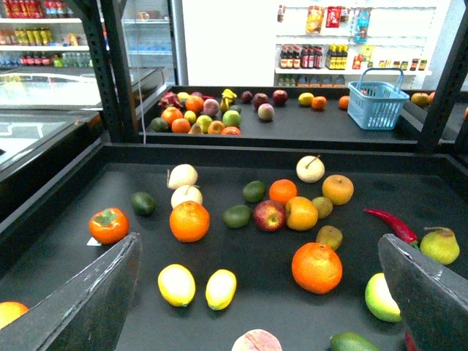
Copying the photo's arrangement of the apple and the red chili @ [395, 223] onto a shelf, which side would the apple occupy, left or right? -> left
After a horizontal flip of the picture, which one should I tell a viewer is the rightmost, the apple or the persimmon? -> the persimmon
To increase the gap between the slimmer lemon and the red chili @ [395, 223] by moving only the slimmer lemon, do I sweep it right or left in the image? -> left
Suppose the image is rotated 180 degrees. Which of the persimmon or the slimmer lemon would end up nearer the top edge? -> the slimmer lemon
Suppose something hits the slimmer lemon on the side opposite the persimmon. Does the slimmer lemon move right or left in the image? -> left
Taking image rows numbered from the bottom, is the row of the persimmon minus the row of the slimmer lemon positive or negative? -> positive
